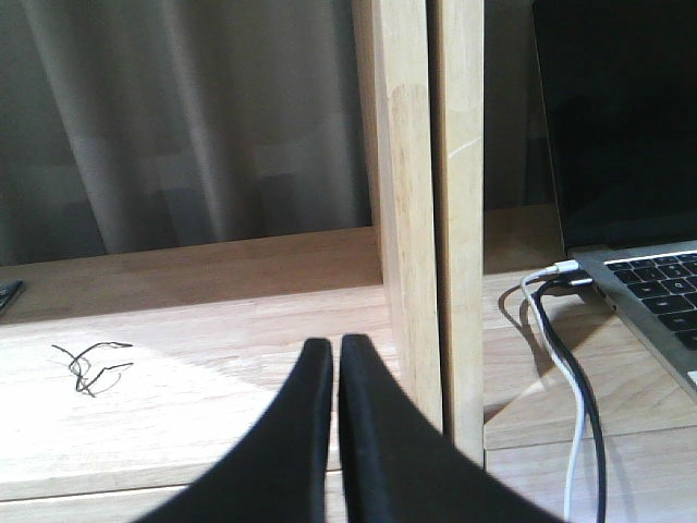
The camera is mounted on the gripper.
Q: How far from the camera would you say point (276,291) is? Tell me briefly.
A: Maybe 19.0 inches.
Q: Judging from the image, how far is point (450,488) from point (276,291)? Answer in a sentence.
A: The distance is about 16.7 inches.
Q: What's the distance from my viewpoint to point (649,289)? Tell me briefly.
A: 15.7 inches, roughly.
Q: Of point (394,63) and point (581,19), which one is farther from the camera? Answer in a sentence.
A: Point (581,19) is the more distant one.
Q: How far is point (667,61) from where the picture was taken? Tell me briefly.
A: Maybe 17.9 inches.
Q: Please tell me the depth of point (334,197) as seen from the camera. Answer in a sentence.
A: The depth is 25.6 inches.
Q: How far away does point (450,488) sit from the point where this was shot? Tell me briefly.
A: Roughly 2.5 inches from the viewpoint.
